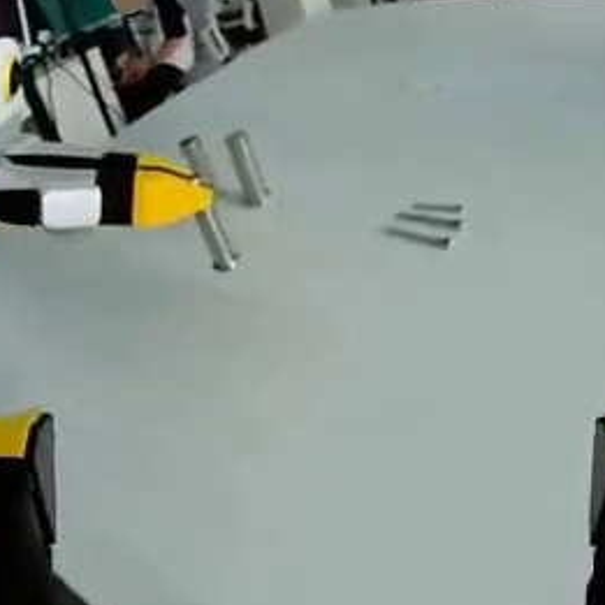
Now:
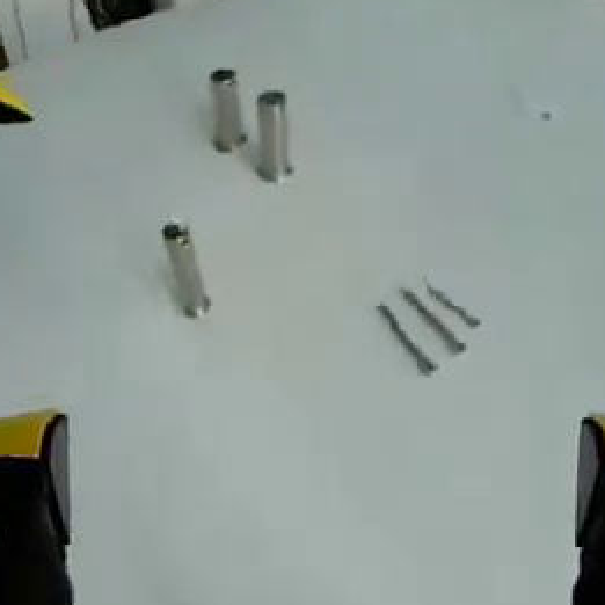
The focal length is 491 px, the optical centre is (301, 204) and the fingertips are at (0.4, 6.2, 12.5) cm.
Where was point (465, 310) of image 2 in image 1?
[448, 205]
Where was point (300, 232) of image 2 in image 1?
[299, 220]
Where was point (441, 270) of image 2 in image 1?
[416, 193]
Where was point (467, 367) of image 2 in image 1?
[469, 240]
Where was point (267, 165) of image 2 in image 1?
[250, 192]
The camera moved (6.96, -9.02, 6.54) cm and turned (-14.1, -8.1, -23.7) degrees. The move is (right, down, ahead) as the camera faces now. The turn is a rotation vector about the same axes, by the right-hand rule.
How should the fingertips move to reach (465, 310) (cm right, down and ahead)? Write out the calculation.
In image 1: (448, 205)
Lens distortion: small
Without the rotation = (448, 205) rotated by (14.1, 8.1, 23.7) degrees = (540, 161)
Disparity in y = 161 - 310 = -149 px
Pixels from centre = 161 - 204 = -43 px
Depth = (focal length * move down - pixels from centre * move ahead) / disparity = (491 * (-9.02) - (-43) * 6.54) / (-149) = (-4428.82 - (-281.22)) / (-149) = -4147.6 / (-149) = 27.8 cm
Right of the camera ~ 9.9 cm
Down from the camera ~ 6.4 cm
From the fingertips = (right, down, depth) - fingertips = (9.9, 6.4, 27.8) - (0.4, 6.2, 12.5) = (9.5, 0.2, 15.3) cm
Is that point where the fingertips would close? no
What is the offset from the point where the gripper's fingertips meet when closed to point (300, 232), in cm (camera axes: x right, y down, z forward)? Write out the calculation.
In image 1: (299, 220)
Lens distortion: small
Without the rotation = (299, 220) rotated by (14.1, 8.1, 23.7) degrees = (387, 113)
Disparity in y = 113 - 232 = -119 px
Pixels from centre = 113 - 204 = -91 px
Depth = (focal length * move down - pixels from centre * move ahead) / disparity = (491 * (-9.02) - (-91) * 6.54) / (-119) = (-4428.82 - (-595.14)) / (-119) = -3833.68 / (-119) = 32.2 cm
Right of the camera = (x - centre x) * depth / focal length = (300 - 301) * 32.2 / 491 = -0.1 cm
Down from the camera = (y - centre y) * depth / focal length = (232 - 204) * 32.2 / 491 = 1.8 cm
From the fingertips = (right, down, depth) - fingertips = (-0.1, 1.8, 32.2) - (0.4, 6.2, 12.5) = (-0.5, -4.4, 19.7) cm
Is that point where the fingertips would close? no
